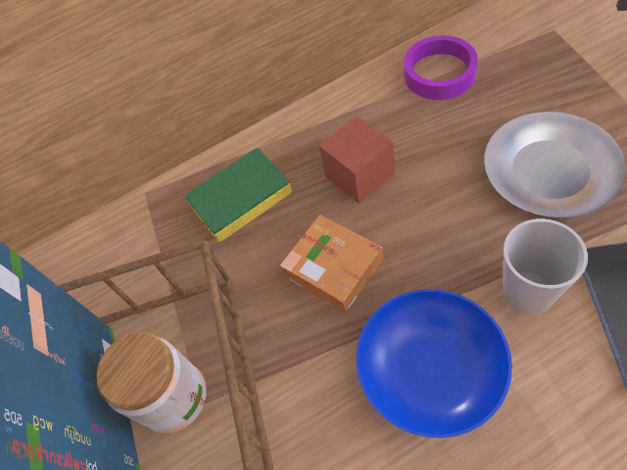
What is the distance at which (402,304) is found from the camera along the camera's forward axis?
554mm

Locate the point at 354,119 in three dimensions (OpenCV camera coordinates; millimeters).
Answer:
(47, -133, 642)

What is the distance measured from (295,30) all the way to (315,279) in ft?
2.267

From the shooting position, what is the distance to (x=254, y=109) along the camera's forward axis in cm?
119.5

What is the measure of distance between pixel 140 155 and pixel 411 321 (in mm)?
765

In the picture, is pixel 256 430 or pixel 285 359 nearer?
pixel 256 430

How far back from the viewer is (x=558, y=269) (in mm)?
539

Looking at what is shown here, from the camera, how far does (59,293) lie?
51.9 centimetres

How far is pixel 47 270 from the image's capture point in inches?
26.50

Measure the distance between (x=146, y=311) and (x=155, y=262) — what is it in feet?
0.335

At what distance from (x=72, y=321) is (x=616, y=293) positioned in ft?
1.727

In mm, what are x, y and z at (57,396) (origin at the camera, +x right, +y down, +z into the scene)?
(-202, 127, 436)

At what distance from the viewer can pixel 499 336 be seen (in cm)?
51.7

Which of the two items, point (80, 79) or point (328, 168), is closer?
point (328, 168)

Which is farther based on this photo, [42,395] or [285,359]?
[285,359]

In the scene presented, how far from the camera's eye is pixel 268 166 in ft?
2.196

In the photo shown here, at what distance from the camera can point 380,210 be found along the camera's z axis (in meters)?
0.645
